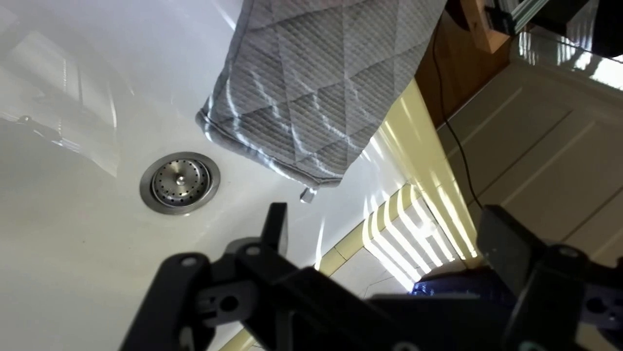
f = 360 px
Input: Tell me if point (x=161, y=89) is nearer to the camera than 20 cm. Yes or no?
Output: No
Input: Which of these is closer to the viewer: point (x=3, y=57) or point (x=408, y=38)?
Output: point (x=408, y=38)
Input: Could you estimate how much farther point (x=572, y=235) is from the camera than point (x=119, y=63), in cm?
Output: 99.6
Input: Which is nearest the camera out of point (x=415, y=104) and point (x=146, y=302)?
Output: point (x=146, y=302)
